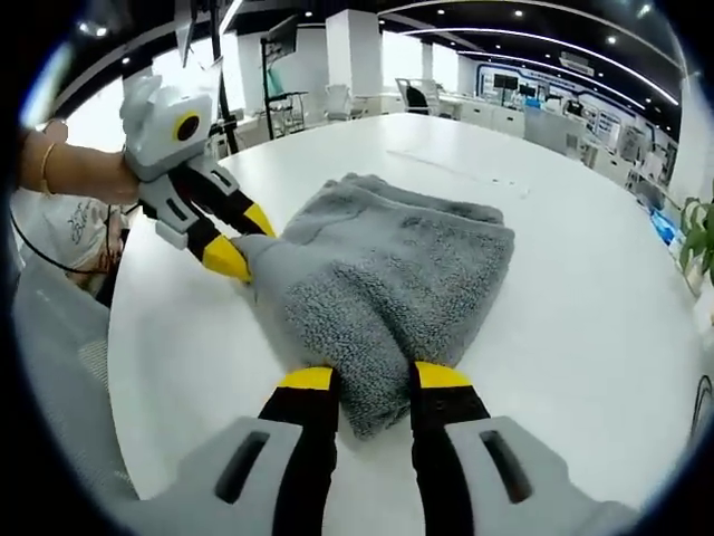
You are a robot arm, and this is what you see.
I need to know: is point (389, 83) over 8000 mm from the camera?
No.
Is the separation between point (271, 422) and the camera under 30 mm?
No.
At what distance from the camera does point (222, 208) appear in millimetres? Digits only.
185
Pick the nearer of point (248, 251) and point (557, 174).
point (248, 251)
